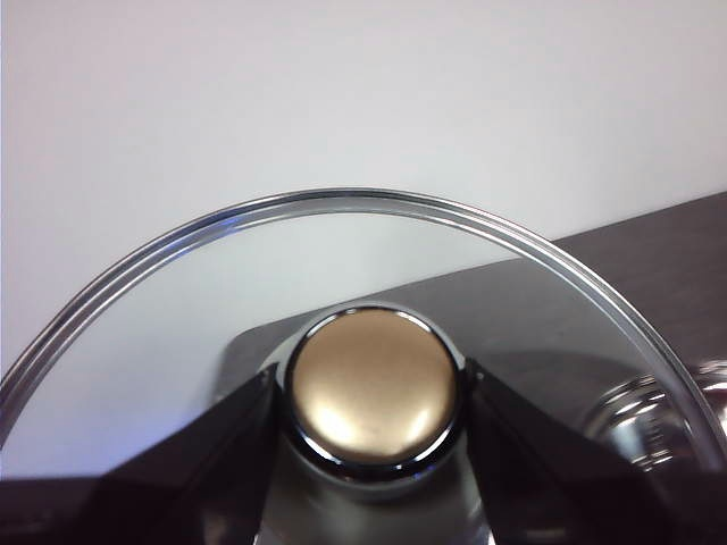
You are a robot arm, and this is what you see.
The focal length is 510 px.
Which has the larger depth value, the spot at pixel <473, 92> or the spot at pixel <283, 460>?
The spot at pixel <473, 92>.
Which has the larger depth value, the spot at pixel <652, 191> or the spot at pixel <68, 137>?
The spot at pixel <652, 191>.
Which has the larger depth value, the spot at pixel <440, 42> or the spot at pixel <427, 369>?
The spot at pixel <440, 42>.
